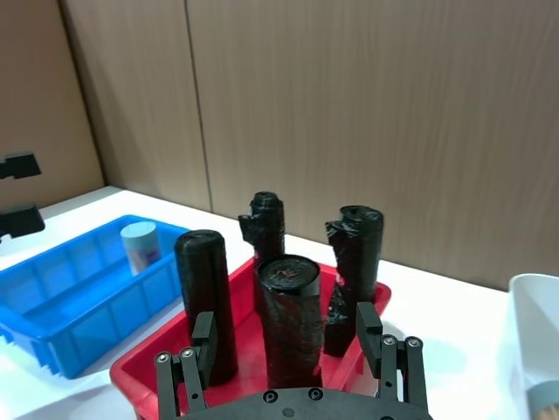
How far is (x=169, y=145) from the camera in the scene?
0.757m

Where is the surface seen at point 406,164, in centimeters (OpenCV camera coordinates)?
(18.4, -6.6, 49.1)

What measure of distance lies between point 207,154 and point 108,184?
41.2cm

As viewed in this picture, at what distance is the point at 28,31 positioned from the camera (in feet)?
2.393

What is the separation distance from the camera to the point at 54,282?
490 mm

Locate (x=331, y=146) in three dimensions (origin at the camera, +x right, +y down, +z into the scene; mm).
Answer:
(85, -101, 545)

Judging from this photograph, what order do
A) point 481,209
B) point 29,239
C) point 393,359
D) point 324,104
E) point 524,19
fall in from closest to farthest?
point 393,359, point 524,19, point 481,209, point 324,104, point 29,239

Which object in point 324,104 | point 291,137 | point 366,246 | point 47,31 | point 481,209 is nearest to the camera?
point 366,246

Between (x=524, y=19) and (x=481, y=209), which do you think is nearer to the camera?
(x=524, y=19)

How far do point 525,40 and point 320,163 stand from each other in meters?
0.300

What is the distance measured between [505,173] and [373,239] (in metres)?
0.229

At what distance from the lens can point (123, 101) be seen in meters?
0.788

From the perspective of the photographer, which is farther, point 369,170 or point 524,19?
point 369,170

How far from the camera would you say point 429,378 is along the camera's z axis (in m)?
0.357

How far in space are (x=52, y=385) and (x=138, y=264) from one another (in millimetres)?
181

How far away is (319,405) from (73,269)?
0.517 metres

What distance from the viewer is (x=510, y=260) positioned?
0.461m

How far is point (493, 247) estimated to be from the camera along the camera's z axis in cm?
46.6

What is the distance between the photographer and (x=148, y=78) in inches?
28.15

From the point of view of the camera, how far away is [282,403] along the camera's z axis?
0.105 m

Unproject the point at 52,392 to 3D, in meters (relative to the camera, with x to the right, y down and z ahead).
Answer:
(-0.234, 0.189, 0.355)

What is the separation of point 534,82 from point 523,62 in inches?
0.99

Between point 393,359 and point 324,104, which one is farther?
point 324,104
